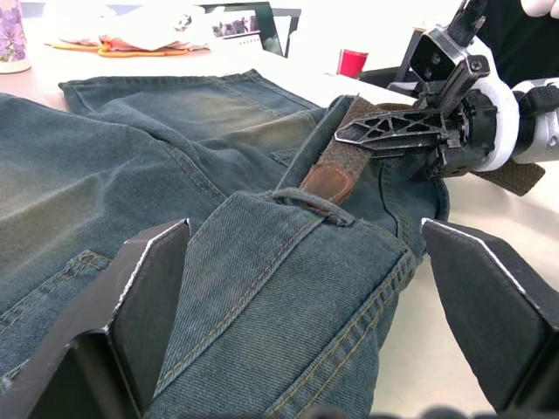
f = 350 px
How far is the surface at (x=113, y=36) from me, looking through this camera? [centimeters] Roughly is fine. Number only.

53

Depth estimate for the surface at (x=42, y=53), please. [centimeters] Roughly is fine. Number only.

49

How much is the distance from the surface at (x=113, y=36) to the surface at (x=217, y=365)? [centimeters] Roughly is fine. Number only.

57

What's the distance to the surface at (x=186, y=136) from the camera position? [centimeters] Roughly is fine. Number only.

32

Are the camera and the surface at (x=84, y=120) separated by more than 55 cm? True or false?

False.

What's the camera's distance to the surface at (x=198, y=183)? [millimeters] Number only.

251

